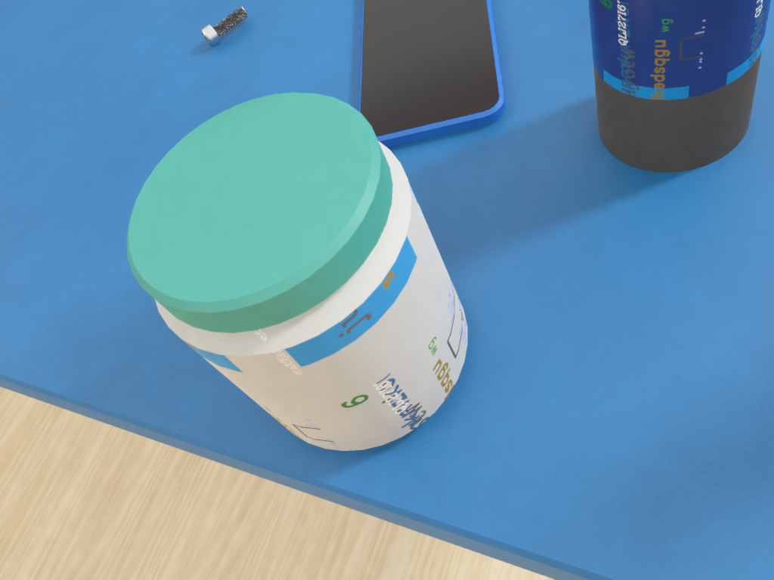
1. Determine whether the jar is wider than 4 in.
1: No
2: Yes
1
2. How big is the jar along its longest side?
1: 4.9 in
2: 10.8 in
1
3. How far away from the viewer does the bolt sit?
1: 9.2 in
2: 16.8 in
2
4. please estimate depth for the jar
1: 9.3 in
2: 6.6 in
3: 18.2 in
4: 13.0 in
2
